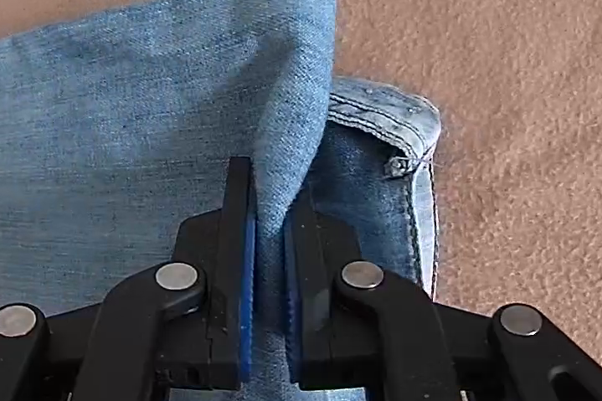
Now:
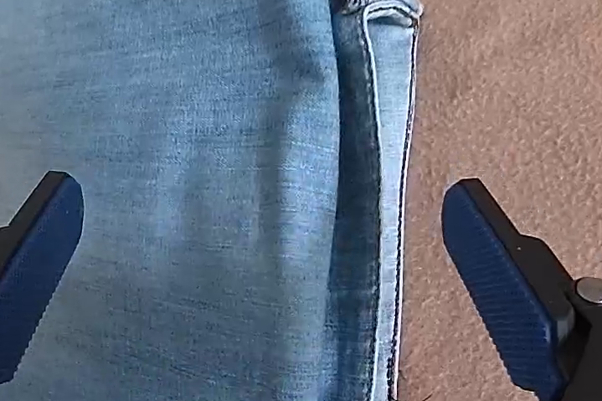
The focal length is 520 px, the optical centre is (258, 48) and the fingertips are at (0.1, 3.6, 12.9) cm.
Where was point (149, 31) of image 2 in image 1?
[105, 165]
